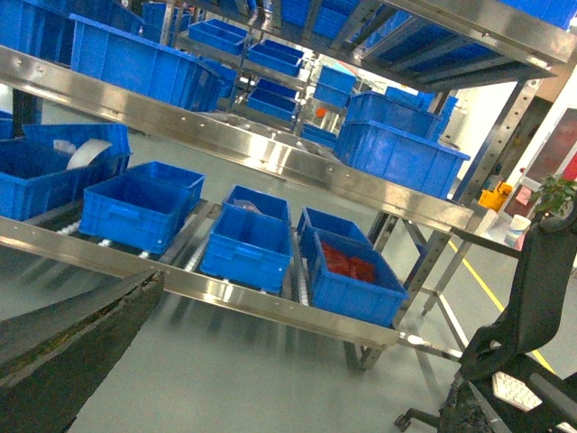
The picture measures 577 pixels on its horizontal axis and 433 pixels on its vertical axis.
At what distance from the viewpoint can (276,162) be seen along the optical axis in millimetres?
1100

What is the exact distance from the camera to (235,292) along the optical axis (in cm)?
133.1

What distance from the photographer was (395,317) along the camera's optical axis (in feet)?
4.809

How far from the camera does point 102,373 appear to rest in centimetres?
8.4

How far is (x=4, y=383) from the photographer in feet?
0.238

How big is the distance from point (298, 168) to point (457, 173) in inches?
21.09

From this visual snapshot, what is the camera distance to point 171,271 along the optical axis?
4.249 feet

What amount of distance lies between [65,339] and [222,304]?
1.323 meters

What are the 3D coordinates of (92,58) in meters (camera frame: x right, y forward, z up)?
(-0.614, 1.067, 0.501)

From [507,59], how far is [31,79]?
1.383 m

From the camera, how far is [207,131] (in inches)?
42.04

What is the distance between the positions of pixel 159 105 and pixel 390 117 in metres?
0.838

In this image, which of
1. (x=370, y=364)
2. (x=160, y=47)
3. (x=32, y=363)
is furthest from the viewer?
(x=370, y=364)

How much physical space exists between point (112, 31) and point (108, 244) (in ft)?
2.351

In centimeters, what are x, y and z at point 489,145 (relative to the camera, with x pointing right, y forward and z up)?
(63.4, 117.3, 25.9)

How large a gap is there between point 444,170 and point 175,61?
2.974 ft

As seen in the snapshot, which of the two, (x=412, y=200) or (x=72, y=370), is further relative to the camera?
(x=412, y=200)

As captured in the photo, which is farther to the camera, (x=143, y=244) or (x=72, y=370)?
(x=143, y=244)

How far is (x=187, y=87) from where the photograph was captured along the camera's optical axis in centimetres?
109.9

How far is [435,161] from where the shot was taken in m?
1.157

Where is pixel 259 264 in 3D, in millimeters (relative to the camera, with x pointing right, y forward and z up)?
(-138, 1337, -151)

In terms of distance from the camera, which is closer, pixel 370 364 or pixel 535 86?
pixel 535 86

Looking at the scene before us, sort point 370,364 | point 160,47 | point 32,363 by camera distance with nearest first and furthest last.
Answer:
point 32,363, point 160,47, point 370,364
